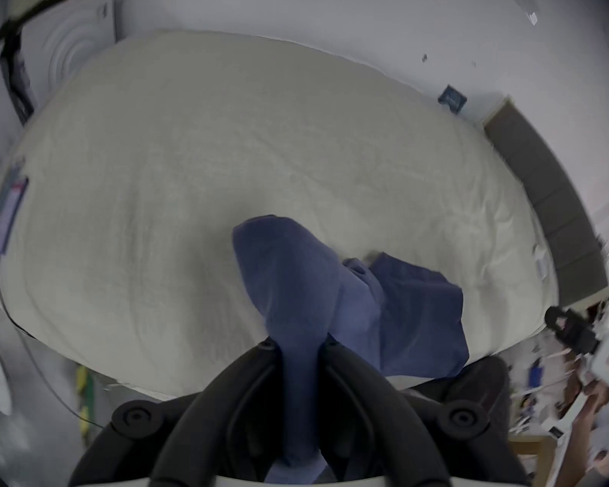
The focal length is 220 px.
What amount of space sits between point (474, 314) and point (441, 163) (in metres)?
0.373

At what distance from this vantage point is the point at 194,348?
0.713 ft

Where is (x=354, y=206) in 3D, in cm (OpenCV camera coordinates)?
(7.9, -5.8, 33.5)

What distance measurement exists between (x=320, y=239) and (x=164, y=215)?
221 millimetres

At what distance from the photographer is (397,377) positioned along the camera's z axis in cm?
27.0

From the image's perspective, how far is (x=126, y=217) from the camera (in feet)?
0.791

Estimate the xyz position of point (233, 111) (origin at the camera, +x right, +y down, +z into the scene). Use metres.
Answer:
(-0.135, -0.254, 0.352)

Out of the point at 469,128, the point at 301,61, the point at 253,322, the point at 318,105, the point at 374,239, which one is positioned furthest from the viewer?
the point at 469,128

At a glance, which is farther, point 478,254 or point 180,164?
point 478,254

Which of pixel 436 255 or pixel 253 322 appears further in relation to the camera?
pixel 436 255

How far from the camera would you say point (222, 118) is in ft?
1.114

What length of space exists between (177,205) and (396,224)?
1.120ft

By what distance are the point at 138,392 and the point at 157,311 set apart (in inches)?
4.65

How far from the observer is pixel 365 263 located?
304 millimetres

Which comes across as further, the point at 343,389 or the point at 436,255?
the point at 436,255

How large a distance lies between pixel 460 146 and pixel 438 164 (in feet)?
0.750

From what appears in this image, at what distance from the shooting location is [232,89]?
378 millimetres

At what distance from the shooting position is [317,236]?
0.300 m

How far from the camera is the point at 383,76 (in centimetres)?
62.6

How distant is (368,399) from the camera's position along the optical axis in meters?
0.055

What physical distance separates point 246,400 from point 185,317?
0.699ft

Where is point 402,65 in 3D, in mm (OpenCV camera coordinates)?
(517, -922, 800)

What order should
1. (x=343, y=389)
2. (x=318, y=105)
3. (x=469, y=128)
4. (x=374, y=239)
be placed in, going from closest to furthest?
(x=343, y=389)
(x=374, y=239)
(x=318, y=105)
(x=469, y=128)
